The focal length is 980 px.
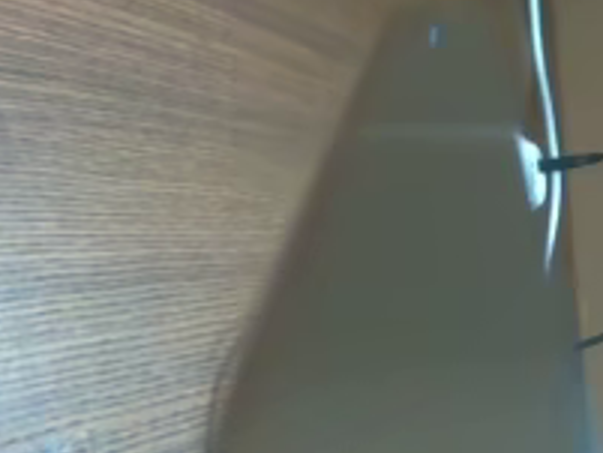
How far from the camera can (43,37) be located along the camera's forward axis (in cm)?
29.5

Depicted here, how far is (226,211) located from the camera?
372 millimetres

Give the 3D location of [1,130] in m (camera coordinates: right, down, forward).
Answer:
(-0.078, -0.024, 0.275)

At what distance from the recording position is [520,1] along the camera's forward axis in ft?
2.754

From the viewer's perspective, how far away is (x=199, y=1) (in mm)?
374

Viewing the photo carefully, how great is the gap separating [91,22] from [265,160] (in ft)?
0.349

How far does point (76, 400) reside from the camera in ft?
0.936

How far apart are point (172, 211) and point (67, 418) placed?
0.086 m

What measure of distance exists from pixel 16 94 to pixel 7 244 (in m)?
0.042

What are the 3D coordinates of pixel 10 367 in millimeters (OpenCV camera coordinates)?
(-76, 38, 265)

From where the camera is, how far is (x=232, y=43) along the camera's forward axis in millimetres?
390

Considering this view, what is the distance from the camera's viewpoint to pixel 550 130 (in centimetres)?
88.4

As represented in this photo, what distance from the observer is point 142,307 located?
12.52 inches

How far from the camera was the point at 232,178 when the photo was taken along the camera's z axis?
0.377 metres

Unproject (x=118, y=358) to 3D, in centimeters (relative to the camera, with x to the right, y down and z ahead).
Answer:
(-5.5, 4.1, 30.4)
